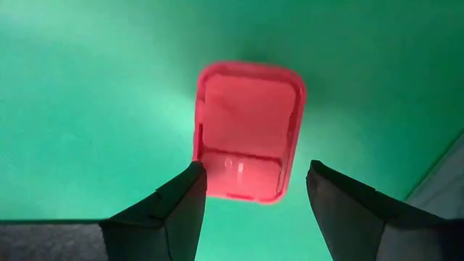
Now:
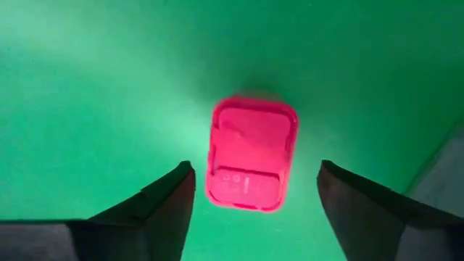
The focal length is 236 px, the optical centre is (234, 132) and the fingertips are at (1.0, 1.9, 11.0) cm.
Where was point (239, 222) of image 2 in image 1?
[234, 215]
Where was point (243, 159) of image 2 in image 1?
[236, 141]
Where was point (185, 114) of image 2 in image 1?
[172, 90]
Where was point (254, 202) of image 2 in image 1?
[250, 192]
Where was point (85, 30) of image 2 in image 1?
out of view
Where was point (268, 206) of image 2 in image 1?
[267, 197]
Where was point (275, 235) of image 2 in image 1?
[276, 229]
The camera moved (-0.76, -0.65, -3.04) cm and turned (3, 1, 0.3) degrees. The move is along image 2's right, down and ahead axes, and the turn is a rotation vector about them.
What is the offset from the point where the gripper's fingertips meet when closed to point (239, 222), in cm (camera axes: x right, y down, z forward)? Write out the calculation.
In image 1: (234, 215)
Lens distortion: small
Without the rotation = (234, 215) rotated by (-3, -1, -0.3) degrees = (230, 229)
Shift in x = 230 - 239 = -9 px, too small to triangulate
Estimated depth ≈ 23.9 cm
Right of the camera = (x - centre x) × depth / focal length = (239 - 234) × 23.9 / 236 = 0.5 cm
Down from the camera = (y - centre y) × depth / focal length = (222 - 132) × 23.9 / 236 = 9.1 cm
Offset = (right, down, depth) - fingertips = (0.5, 9.1, 23.9) - (1.0, 1.9, 11.0) = (-0.5, 7.2, 12.9) cm
Would closing now pinch that exact spot? no
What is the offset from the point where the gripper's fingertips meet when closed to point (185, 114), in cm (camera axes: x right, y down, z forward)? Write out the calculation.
In image 1: (172, 90)
Lens distortion: small
Without the rotation = (172, 90) rotated by (-3, -1, -0.3) degrees = (168, 103)
Shift in x = 168 - 185 = -17 px
Pixels from centre = 168 - 234 = -66 px
Depth = (focal length × move right - pixels from centre × move ahead) / shift = (236 × (-0.76) - (-66) × (-3.04)) / (-17) = (-179.36 - 200.64) / (-17) = -380 / (-17) = 22.4 cm
Right of the camera = (x - centre x) × depth / focal length = (185 - 234) × 22.4 / 236 = -4.7 cm
Down from the camera = (y - centre y) × depth / focal length = (114 - 132) × 22.4 / 236 = -1.7 cm
Offset = (right, down, depth) - fingertips = (-4.7, -1.7, 22.4) - (1.0, 1.9, 11.0) = (-5.7, -3.6, 11.4) cm
Would closing now pinch that exact spot? no
